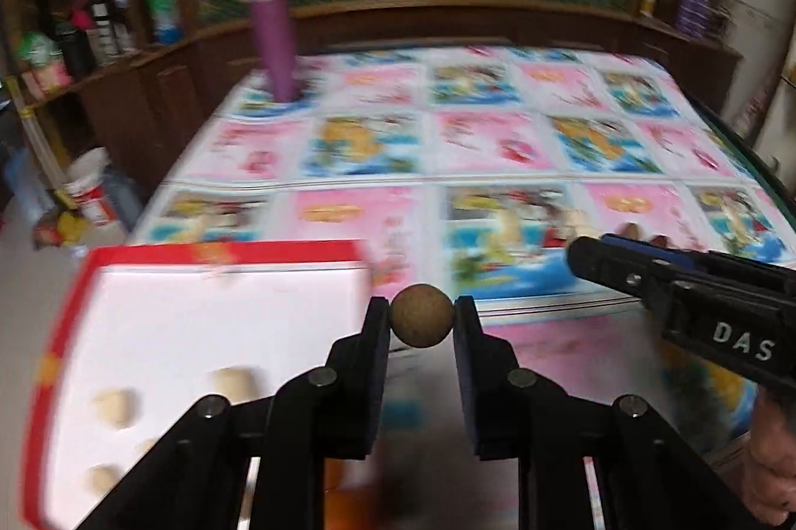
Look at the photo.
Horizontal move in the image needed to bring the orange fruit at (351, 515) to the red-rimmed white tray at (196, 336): left.
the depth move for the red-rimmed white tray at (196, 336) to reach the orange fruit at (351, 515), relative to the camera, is closer
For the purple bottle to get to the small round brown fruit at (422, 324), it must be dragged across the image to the right.
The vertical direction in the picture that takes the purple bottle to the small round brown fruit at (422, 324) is down.
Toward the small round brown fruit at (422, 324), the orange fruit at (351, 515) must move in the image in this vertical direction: up.
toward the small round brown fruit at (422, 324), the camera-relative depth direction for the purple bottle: closer
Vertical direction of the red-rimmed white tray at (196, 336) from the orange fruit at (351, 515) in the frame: up
